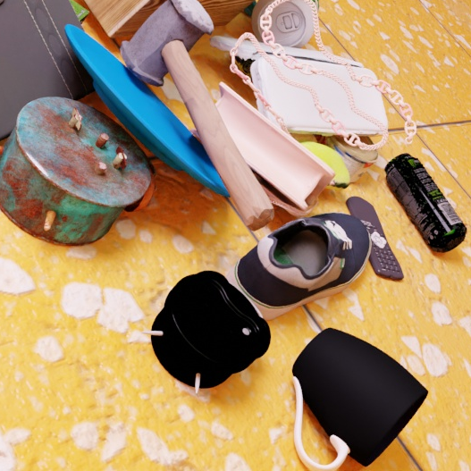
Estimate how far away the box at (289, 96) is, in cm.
101.9
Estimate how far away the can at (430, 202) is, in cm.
107.0
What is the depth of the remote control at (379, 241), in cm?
97.9
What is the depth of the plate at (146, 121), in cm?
78.6
